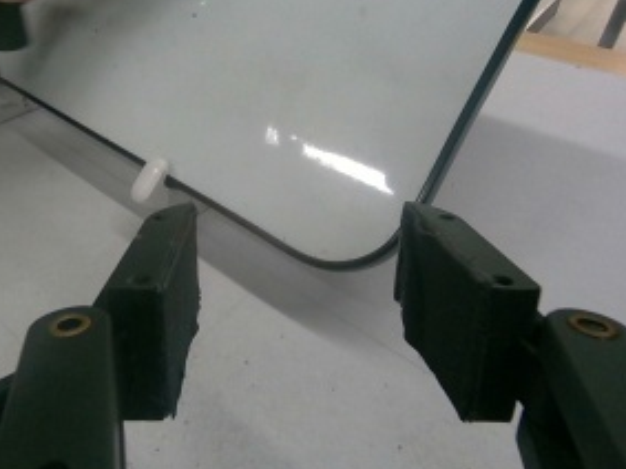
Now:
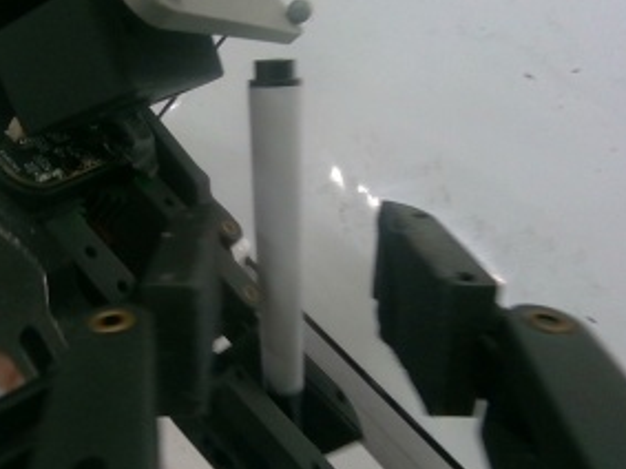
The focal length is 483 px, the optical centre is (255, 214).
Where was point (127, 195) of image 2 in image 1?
out of view
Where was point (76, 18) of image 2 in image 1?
out of view
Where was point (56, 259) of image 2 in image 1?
out of view
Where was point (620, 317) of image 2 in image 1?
[208, 6]
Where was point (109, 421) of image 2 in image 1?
on the gripper
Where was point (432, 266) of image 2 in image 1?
on the gripper
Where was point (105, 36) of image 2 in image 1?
out of view
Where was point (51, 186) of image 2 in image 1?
out of view
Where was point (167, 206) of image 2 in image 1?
out of view
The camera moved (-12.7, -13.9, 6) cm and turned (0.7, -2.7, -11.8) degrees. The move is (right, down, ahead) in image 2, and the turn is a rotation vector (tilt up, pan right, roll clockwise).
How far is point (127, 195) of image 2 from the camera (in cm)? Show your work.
In image 1: out of view, so can't triangulate
Depth ≈ 10.9 cm
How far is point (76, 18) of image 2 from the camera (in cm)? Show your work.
In image 1: out of view, so can't triangulate
Depth ≈ 7.0 cm
